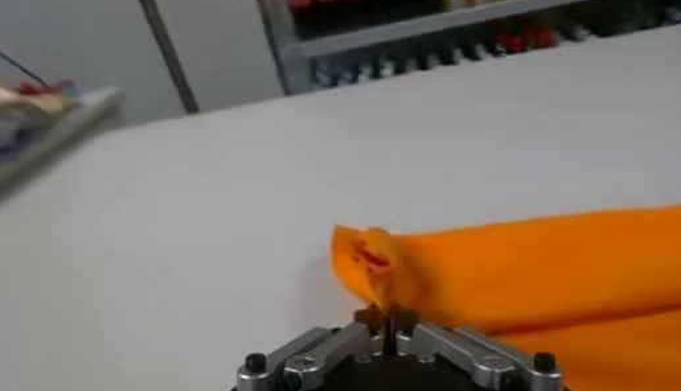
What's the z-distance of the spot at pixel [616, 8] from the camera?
1132mm
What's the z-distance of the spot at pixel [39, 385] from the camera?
273mm
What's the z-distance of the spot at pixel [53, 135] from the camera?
804mm
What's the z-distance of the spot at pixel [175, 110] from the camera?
2026mm
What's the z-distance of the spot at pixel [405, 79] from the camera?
578mm
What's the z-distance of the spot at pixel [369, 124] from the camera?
488mm
